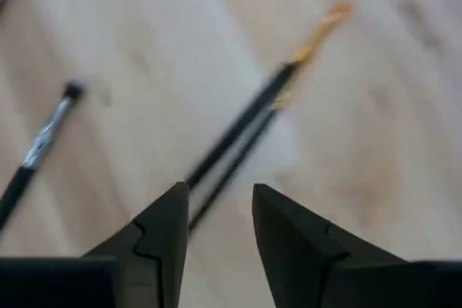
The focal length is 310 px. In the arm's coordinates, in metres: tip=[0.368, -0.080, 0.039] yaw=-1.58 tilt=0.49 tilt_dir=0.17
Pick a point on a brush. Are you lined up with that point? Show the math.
Brush: at (243, 122)
Going straight down, the gripper lands at: (221, 190)
Gap right in the image ≈ 0.012 m
Gap up in the image ≈ 0.034 m
Image right, in the arm's axes = (cos(yaw), sin(yaw)) = (cos(-1.58), sin(-1.58)) = (-0.009, -1.000)
Image up, in the arm's axes = (-sin(yaw), cos(yaw)) = (1.000, -0.009)
Move = gap right * image right + gap up * image up = 0.012 * (-0.009, -1.000) + 0.034 * (1.000, -0.009) = (0.034, -0.012) m
New position = tip + move = (0.368, -0.080) + (0.034, -0.012) = (0.402, -0.092) m
Length of the move = sqrt(0.034^2 + (-0.012)^2) = 0.036 m
Lined up (within 0.02 m)? 0.036 >= 0.02, so no
